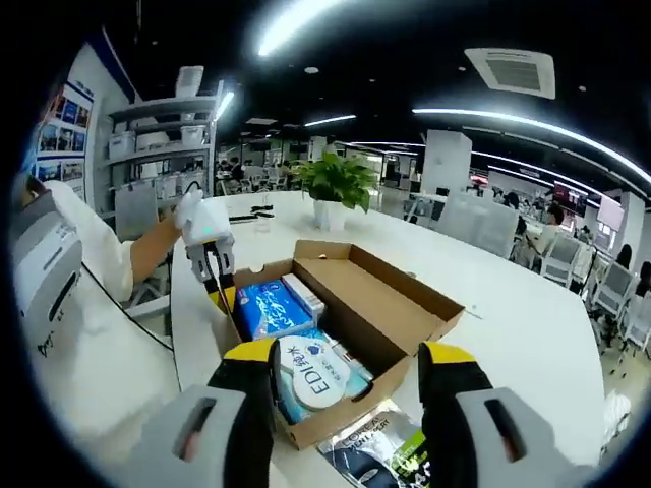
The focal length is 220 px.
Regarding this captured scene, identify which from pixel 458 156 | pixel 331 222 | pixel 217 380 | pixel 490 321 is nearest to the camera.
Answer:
pixel 217 380

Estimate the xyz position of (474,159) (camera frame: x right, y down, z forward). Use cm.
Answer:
(353.7, -237.1, 456.1)

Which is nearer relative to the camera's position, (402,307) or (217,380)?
(217,380)

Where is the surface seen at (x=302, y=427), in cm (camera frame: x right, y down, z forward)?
(-3.4, 15.5, 13.4)

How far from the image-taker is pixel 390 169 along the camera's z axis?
525.6cm

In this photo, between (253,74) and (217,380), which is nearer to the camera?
(217,380)

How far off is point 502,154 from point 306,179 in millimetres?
5805

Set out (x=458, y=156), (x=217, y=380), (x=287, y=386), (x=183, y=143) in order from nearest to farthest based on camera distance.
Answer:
(x=217, y=380) < (x=287, y=386) < (x=183, y=143) < (x=458, y=156)

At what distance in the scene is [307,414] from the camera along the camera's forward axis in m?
0.170

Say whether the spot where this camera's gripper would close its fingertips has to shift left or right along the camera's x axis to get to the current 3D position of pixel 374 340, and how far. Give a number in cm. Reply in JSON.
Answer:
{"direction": "right", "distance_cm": 3.3}

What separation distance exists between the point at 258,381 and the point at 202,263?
0.300 metres

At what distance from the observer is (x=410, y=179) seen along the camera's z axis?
5.268 m

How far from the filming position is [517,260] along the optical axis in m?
2.182

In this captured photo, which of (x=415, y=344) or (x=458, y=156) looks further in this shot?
(x=458, y=156)

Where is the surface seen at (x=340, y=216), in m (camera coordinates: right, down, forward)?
(-0.006, -0.137, 0.910)

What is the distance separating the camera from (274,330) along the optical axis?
0.926 feet

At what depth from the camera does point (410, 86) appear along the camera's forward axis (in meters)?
2.608

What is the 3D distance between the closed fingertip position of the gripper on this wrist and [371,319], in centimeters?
16.6

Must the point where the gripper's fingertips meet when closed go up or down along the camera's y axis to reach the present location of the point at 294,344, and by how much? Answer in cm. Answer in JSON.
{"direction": "down", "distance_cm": 7.0}

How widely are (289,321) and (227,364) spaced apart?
242 millimetres

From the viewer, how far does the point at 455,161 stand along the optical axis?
15.346ft

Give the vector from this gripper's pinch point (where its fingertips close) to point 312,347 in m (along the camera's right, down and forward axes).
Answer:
(-0.049, 0.073, 0.128)

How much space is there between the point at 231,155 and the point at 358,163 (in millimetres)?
5516

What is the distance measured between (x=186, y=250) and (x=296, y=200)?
1346mm

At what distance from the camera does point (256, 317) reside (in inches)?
11.83

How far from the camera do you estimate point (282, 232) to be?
0.859m

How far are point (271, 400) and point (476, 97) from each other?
383.3 cm
